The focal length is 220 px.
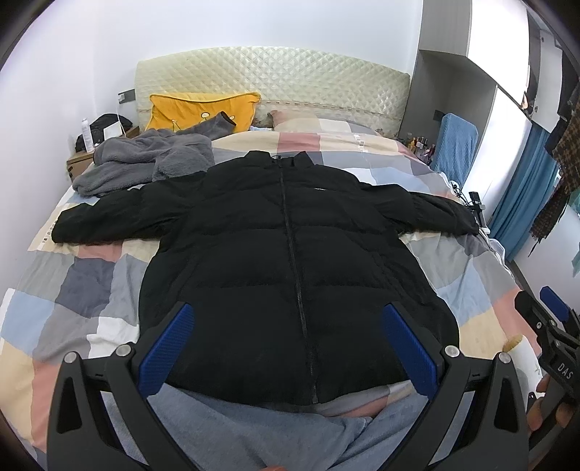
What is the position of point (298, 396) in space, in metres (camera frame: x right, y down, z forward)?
(0.013, 0.186, 0.217)

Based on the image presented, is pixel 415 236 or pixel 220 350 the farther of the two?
pixel 415 236

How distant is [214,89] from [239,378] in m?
1.34

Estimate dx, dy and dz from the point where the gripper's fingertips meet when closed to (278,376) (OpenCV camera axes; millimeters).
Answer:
(-10, 126, 97)

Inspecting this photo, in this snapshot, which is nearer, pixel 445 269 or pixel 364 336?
pixel 364 336

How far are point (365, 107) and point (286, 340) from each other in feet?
4.58

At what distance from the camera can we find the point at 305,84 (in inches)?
41.66

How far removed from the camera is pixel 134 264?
39.3cm

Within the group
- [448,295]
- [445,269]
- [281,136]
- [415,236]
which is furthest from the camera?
[281,136]

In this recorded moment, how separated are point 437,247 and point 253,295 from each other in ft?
1.65

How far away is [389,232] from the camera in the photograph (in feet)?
1.66

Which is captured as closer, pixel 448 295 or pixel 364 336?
pixel 364 336

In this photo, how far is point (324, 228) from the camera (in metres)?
0.46

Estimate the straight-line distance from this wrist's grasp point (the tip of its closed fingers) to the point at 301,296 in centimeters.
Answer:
19.7

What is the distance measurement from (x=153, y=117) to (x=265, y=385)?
4.335ft

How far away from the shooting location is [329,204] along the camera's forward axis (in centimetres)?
52.9

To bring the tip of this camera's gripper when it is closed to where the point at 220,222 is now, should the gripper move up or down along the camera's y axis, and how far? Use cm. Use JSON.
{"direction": "up", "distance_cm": 7.1}

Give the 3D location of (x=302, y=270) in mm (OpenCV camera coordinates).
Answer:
(25, 51, 359)

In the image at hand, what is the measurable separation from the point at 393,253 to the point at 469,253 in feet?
1.05

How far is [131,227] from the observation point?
42.6 cm

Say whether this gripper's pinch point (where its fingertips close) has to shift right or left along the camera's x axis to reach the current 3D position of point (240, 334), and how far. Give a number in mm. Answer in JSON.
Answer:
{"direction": "left", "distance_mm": 59}

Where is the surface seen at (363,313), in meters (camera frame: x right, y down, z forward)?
(0.112, 0.110, 0.305)

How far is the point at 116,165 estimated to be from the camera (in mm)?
619

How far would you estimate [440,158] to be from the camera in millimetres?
981

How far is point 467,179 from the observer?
1.08 m

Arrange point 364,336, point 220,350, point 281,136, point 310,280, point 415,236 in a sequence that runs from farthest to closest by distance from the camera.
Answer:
point 281,136 → point 415,236 → point 310,280 → point 364,336 → point 220,350

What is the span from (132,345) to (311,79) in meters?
1.38
